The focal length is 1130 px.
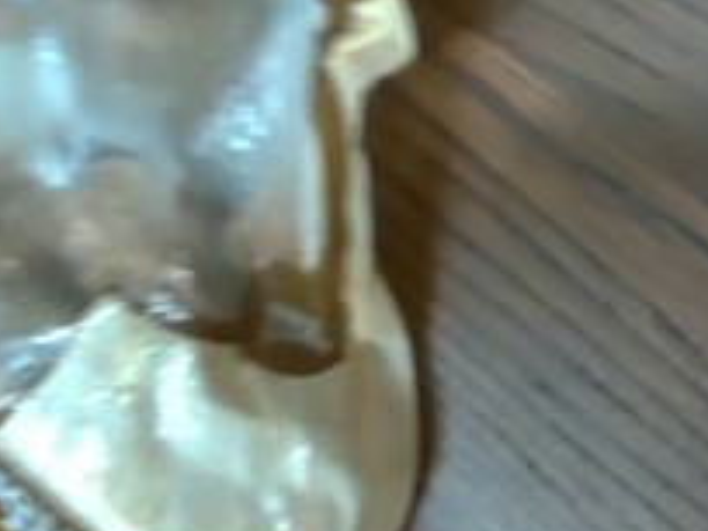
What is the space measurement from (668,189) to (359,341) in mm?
57

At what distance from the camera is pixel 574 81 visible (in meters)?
0.182

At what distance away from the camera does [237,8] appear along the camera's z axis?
16.9cm

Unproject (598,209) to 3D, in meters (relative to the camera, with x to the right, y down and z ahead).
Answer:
(0.039, -0.009, 0.185)

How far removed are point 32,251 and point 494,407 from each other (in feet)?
0.281

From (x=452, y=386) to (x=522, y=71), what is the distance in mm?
57

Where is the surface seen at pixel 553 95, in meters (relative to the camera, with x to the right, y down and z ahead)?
(0.032, -0.028, 0.184)

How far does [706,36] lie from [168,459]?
0.109 m

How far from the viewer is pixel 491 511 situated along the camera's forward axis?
20.6 centimetres

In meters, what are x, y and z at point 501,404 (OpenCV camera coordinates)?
(0.026, 0.024, 0.200)

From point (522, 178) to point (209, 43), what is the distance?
2.21 inches

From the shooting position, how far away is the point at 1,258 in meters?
0.197

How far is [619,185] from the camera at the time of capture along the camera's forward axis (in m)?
0.183

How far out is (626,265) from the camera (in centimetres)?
18.5

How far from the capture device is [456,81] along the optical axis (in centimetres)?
19.0

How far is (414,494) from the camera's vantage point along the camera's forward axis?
0.212m

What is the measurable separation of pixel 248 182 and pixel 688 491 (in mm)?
89

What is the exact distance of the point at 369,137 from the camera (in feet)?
0.652
